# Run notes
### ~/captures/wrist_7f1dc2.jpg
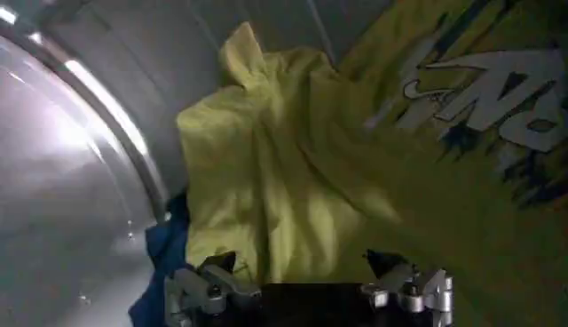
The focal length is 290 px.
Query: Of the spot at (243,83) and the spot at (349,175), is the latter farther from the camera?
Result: no
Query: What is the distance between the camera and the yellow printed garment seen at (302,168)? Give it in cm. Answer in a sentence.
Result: The depth is 40.8 centimetres.
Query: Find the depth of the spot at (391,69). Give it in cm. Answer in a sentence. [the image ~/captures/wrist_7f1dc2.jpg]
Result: That's 35.5 centimetres.
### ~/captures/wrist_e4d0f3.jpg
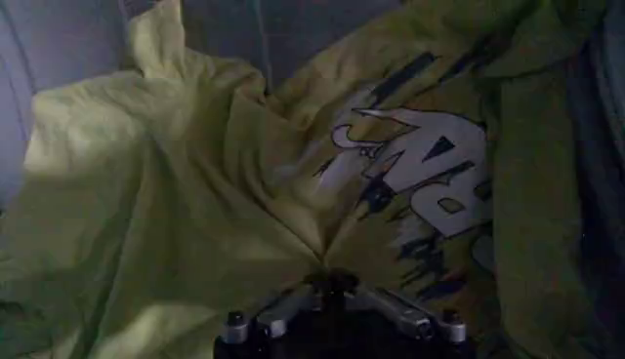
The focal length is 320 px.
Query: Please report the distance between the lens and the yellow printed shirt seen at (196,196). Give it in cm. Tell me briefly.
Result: Roughly 29.6 centimetres from the viewpoint.
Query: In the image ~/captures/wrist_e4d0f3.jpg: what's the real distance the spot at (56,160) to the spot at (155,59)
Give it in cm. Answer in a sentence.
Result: They're about 15.5 centimetres apart.
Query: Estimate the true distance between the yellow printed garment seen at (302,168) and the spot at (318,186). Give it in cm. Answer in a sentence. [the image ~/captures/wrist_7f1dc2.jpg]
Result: It's about 3.3 centimetres.
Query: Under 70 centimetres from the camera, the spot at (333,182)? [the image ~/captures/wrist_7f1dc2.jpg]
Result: yes
